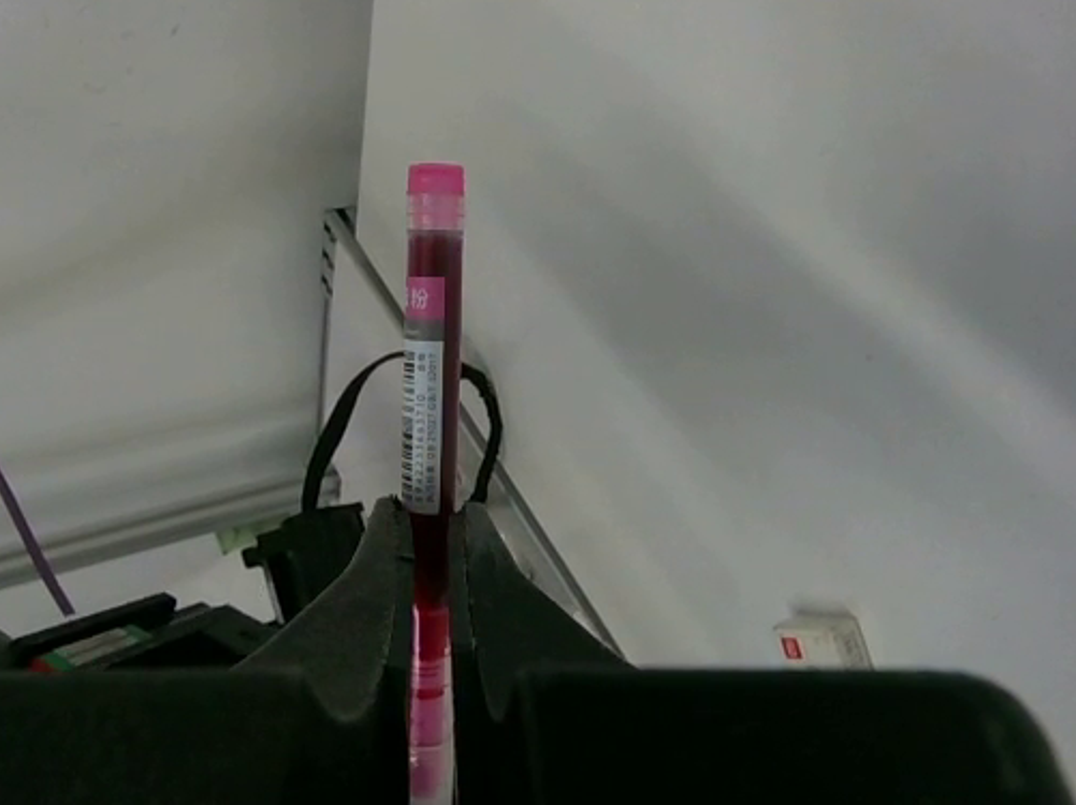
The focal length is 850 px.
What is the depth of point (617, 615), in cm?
47.5
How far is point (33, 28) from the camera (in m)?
0.58
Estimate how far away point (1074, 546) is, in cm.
23.9
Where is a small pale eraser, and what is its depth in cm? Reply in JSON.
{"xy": [815, 638], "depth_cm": 32.3}
